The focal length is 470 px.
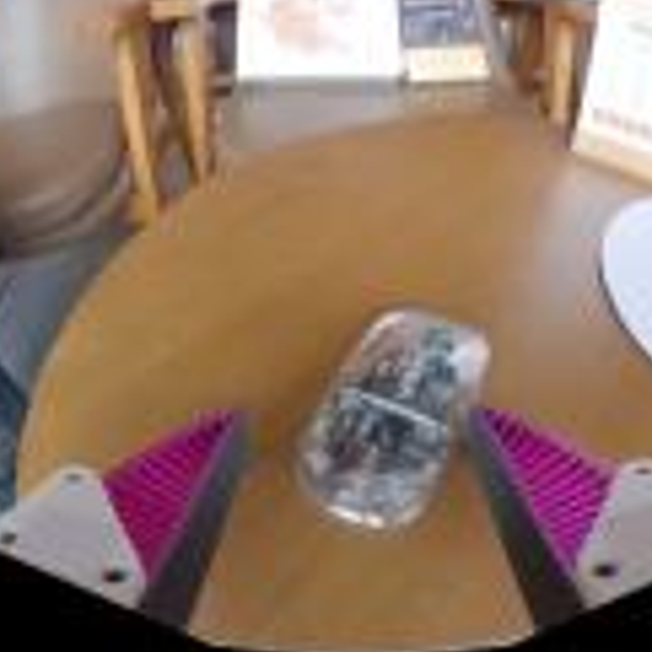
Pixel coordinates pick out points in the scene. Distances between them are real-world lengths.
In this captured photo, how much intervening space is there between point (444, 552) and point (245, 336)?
152 millimetres

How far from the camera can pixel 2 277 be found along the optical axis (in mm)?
1074

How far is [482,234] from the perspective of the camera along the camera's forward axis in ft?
1.01

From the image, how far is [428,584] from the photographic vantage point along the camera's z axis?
0.17 metres

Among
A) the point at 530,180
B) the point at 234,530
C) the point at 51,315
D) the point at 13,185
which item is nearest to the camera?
the point at 234,530

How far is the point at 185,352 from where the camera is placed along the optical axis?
25.2 centimetres

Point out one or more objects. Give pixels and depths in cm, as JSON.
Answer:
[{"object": "standing sign", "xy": [643, 45], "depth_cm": 28.1}, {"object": "white placard", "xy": [315, 8], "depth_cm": 71.7}, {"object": "mouse", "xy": [390, 417], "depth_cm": 19.8}]

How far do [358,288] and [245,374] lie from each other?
86 mm

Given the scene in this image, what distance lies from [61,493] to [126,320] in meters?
0.18

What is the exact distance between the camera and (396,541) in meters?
0.18

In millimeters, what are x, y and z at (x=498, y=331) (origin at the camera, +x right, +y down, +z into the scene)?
(96, 5, 253)

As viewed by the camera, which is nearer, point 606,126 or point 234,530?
point 234,530

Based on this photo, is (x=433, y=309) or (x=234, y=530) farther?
(x=433, y=309)

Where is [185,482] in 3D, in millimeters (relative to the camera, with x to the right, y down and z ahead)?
(-37, 42, 116)

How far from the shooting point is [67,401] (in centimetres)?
22.9

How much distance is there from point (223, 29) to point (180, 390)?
1843mm

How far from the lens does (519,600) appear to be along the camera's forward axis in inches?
6.20

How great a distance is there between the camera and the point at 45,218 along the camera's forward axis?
584 mm
